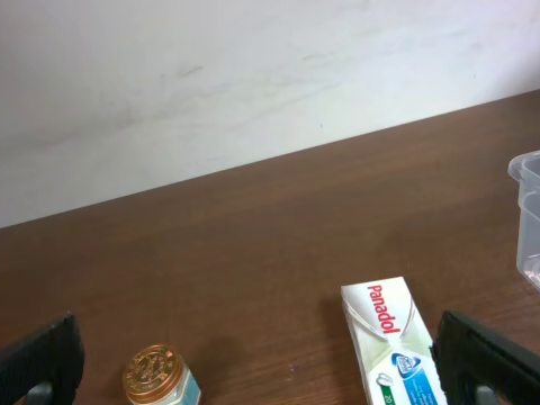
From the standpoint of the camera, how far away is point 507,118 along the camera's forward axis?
1.862 ft

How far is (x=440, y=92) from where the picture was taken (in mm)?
617

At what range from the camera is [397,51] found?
1.894 feet

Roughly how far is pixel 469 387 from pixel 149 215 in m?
0.525

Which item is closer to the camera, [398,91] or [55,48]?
[55,48]

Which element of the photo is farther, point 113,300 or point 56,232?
point 56,232

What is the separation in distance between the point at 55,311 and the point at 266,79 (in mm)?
431

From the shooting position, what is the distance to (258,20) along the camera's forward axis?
536 mm

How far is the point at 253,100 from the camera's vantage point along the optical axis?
0.591 metres

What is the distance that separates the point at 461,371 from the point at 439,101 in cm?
62.9

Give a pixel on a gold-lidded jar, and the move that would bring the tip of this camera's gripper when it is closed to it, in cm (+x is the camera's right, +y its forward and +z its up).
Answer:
[159,377], offset (-6.8, 13.7, -7.8)

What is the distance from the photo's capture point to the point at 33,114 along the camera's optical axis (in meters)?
0.565

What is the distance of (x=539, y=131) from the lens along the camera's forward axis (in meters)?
0.511

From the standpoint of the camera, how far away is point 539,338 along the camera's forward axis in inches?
10.11

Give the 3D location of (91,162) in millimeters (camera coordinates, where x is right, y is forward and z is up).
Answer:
(-303, 612, 68)

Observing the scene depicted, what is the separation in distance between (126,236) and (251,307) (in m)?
0.256

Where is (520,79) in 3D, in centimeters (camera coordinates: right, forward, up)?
(42.2, 62.0, 20.8)

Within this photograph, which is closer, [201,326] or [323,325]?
[323,325]

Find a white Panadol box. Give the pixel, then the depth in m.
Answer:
[394,349], 0.240 m
